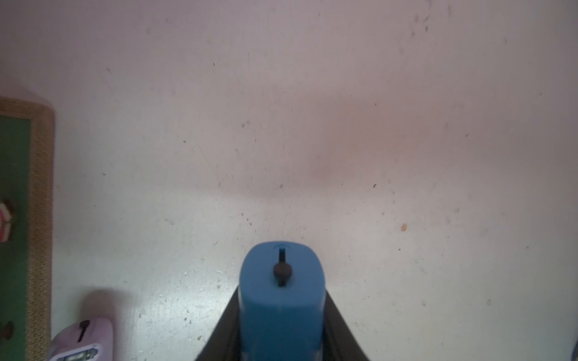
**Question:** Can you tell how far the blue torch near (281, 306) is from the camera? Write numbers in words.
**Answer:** Six centimetres

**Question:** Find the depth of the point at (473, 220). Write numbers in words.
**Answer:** Twenty-two centimetres

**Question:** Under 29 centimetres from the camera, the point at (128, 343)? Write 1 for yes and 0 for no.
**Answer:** 1

